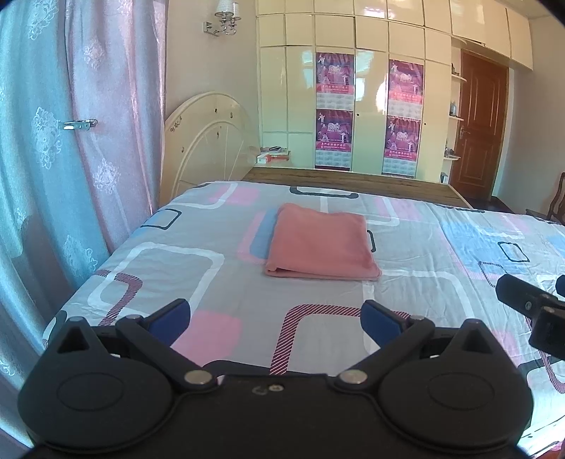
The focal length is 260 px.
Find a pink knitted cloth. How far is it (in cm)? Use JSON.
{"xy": [313, 244], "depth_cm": 61.9}
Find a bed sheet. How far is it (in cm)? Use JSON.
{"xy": [442, 258], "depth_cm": 60.1}
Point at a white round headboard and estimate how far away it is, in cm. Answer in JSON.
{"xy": [210, 136], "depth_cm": 155.9}
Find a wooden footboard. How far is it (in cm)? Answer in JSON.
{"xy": [393, 187], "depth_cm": 209.4}
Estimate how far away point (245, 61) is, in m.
2.067
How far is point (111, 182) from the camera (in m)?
0.632
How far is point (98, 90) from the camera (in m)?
0.499
